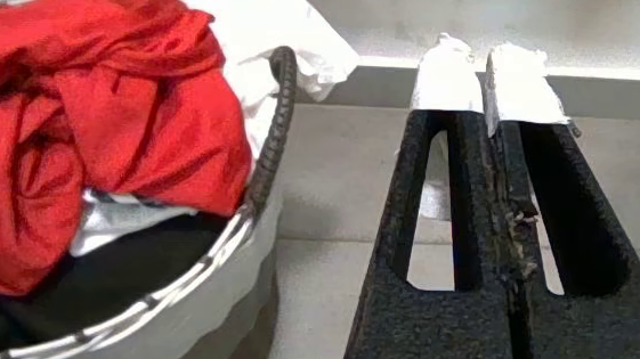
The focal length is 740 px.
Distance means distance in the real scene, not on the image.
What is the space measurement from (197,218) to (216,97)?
0.286ft

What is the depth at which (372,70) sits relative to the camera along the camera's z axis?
99.9 centimetres

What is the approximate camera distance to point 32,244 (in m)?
0.498

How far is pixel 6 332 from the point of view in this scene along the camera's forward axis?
527mm

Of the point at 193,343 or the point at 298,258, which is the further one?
the point at 298,258

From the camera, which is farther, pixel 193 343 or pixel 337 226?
pixel 337 226

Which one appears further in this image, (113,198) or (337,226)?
(337,226)

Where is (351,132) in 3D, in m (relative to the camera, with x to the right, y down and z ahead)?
(0.046, -0.066, 1.016)

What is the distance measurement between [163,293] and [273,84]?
0.168 meters

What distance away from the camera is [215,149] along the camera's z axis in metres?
0.508

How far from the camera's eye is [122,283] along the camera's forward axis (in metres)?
0.519

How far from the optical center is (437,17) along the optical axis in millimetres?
944

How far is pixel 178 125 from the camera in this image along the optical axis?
1.671 feet

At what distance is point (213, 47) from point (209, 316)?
0.194 meters

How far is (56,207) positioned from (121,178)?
52 millimetres

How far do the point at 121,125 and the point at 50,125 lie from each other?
1.97 inches

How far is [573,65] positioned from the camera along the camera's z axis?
0.968m

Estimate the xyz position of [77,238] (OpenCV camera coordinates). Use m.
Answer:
(-0.162, 0.038, 0.533)

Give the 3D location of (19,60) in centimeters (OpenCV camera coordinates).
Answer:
(-19.0, -7.8, 49.3)

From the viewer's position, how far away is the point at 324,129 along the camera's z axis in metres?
1.018

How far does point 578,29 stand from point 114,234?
26.06 inches
